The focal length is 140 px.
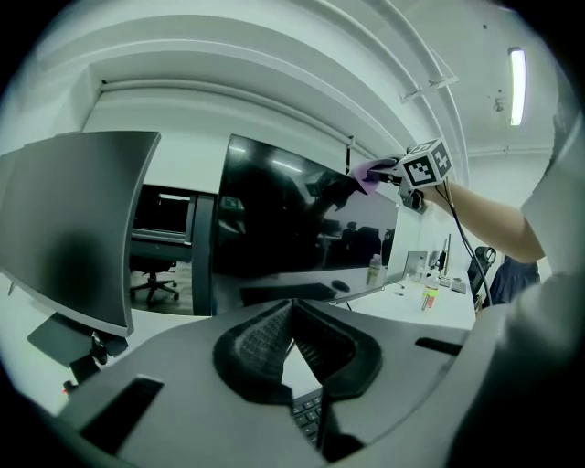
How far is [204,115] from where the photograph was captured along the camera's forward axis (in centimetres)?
51.0

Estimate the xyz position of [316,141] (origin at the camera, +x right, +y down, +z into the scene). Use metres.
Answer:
(0.163, -0.599, 0.811)

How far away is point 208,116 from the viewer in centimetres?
52.1

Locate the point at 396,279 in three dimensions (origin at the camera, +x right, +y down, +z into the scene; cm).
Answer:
(128.3, 58.8, 141.8)

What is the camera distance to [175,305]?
132.7 centimetres

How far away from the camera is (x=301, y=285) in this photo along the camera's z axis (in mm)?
322

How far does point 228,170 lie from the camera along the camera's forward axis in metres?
0.224

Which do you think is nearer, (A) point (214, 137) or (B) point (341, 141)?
(A) point (214, 137)

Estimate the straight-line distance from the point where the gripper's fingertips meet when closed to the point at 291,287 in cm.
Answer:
21.5

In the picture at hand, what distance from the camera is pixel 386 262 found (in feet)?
1.654

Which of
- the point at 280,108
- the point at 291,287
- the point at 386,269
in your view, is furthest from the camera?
the point at 280,108

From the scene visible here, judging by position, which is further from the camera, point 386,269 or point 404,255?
point 404,255

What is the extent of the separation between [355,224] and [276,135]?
668 millimetres

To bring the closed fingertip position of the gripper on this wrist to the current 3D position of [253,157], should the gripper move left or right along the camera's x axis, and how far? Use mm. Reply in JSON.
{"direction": "left", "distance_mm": 81}

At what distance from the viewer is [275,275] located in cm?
28.9

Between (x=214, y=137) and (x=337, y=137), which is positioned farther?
(x=337, y=137)

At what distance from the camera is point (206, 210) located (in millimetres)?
612

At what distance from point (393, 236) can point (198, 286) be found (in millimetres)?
955

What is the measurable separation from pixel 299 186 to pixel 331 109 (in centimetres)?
78.9

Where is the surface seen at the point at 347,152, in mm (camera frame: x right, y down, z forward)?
(430, -615, 939)

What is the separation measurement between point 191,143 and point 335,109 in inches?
32.41

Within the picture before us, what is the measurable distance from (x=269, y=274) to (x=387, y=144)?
1259 millimetres

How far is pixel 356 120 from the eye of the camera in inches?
27.96

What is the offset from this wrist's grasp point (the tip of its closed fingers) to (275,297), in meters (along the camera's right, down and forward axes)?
(-0.045, 0.097, 0.186)

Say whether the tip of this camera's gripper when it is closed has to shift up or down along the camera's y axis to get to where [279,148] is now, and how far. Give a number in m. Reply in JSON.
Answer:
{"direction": "up", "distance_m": 0.223}

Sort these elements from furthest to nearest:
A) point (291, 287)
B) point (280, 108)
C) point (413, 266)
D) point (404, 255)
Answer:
point (404, 255) → point (413, 266) → point (280, 108) → point (291, 287)

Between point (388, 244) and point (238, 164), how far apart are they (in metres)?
0.574
